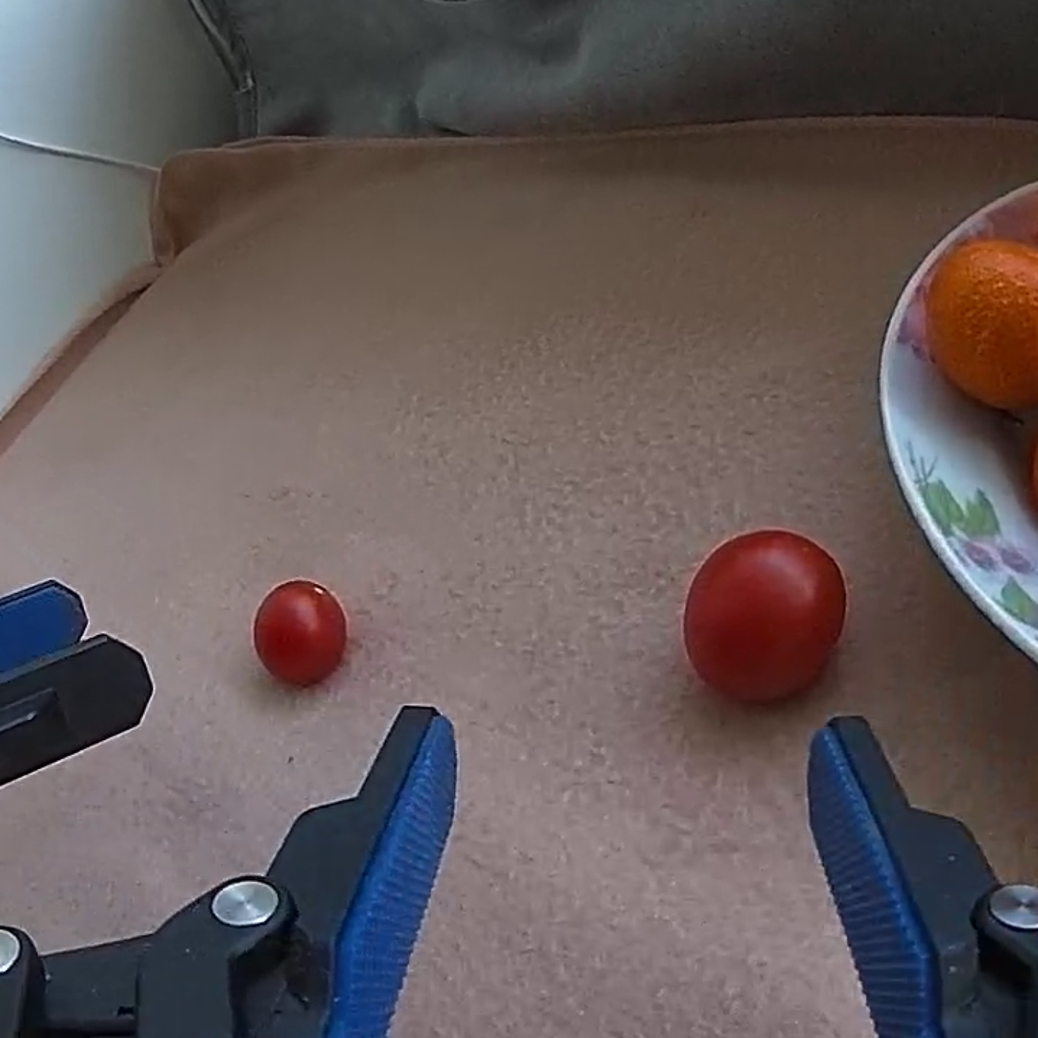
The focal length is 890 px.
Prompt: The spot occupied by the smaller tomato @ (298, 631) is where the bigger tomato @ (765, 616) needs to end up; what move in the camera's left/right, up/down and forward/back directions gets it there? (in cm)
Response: 10.6 centimeters to the left, 1.0 centimeters down, 4.6 centimeters forward.

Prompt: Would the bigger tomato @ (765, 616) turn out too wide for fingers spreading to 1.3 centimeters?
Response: Yep.

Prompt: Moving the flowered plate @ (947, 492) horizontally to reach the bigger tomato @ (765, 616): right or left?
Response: Left.

